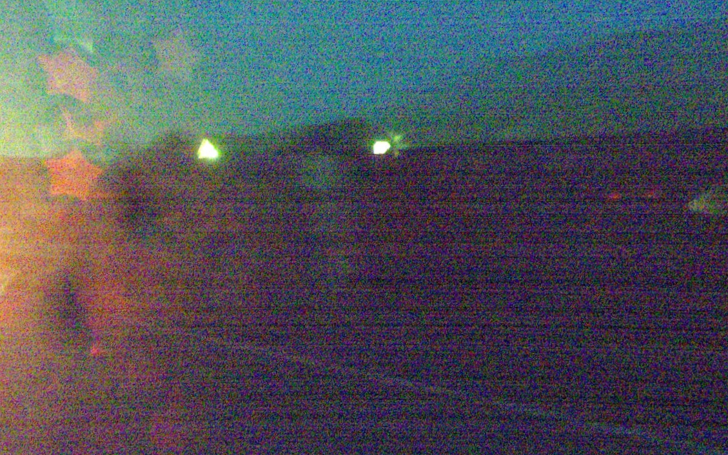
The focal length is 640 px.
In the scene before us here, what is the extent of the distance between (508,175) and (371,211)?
209 centimetres

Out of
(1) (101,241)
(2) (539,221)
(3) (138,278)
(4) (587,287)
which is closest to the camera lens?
(4) (587,287)

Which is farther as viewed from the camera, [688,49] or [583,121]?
[583,121]

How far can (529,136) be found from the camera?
706 centimetres

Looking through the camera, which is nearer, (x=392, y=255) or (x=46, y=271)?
(x=392, y=255)

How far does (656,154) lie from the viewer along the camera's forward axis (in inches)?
242

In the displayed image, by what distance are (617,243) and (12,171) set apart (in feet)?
57.0

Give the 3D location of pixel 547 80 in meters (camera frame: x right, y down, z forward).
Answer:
(1.96, -1.52, 6.76)

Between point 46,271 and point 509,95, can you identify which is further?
point 46,271

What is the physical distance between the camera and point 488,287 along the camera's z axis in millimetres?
6206

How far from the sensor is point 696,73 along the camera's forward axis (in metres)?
5.79

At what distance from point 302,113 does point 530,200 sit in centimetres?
375

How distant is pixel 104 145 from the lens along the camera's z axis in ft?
52.7

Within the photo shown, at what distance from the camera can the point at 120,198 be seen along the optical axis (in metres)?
13.3

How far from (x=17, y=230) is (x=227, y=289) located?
32.0 ft

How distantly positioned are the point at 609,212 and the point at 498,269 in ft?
4.70

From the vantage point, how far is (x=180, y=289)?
10846 millimetres

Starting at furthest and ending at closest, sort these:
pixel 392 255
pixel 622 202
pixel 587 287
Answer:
pixel 392 255 → pixel 622 202 → pixel 587 287

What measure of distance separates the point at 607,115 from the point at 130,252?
9.90 metres

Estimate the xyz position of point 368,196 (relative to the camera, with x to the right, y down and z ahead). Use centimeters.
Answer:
(6, -40, 863)

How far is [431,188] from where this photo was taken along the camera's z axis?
7926mm

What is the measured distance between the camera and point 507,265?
726 cm

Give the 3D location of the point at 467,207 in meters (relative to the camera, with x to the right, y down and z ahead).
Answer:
(1.23, -0.23, 7.61)
